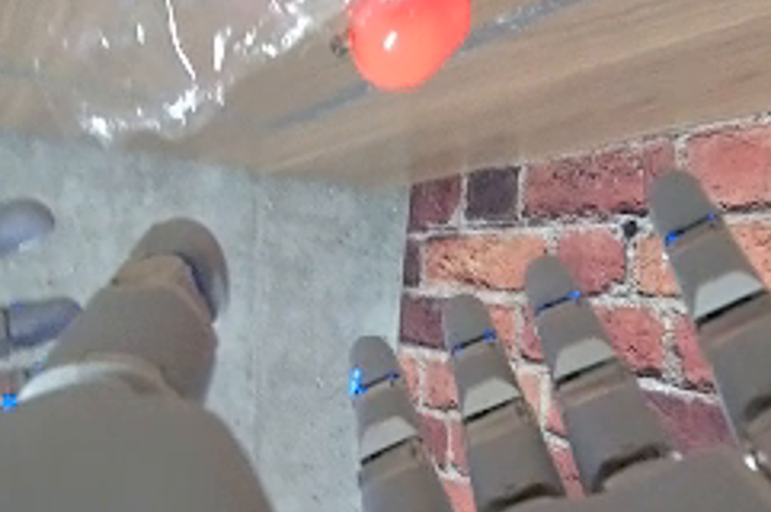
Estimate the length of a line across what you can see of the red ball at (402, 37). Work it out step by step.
True size ≈ 5.2 cm
Edge pixels: (354, 50), (469, 21)
Size in the image = √((469 − 354)² + (50 − 21)²) = 119 px
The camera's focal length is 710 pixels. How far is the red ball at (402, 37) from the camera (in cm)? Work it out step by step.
Depth = focal length × true size ÷ size in the image = 710 × 5.2 ÷ 119 = 31.0 cm
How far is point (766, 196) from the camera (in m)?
0.548
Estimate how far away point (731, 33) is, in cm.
39.9
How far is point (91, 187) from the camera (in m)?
0.763
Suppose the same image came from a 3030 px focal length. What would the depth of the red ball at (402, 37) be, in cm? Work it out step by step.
Depth = focal length × true size ÷ size in the image = 3030 × 5.2 ÷ 119 = 132.4 cm
